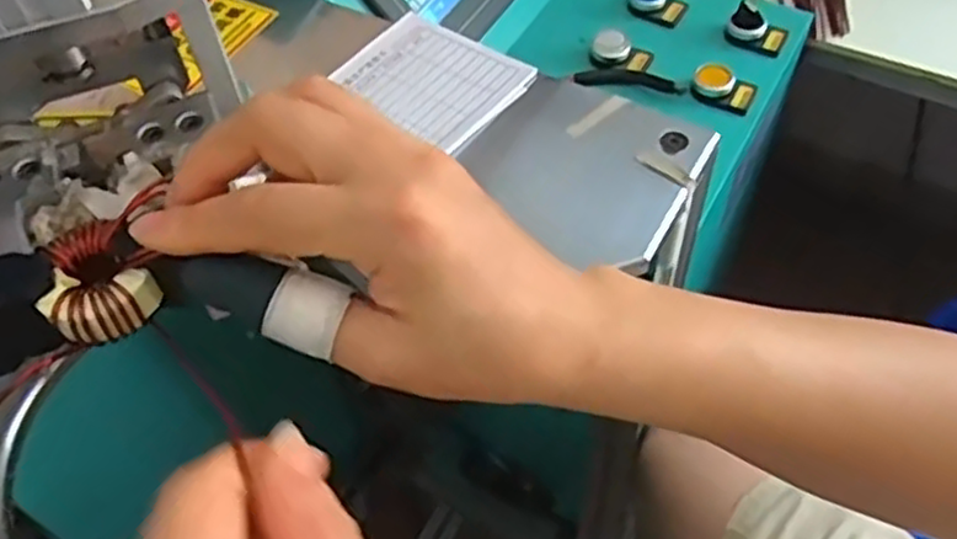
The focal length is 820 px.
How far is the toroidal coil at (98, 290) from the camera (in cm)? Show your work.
Edges: (63, 235), (121, 338)
Physical size ≈ 3.7 cm
Size in the image = √((121 - 63)² + (338 - 235)²) = 118 px
Distance = focal length × physical size / size in the image = 820 × 3.7 / 118 = 25.7 cm
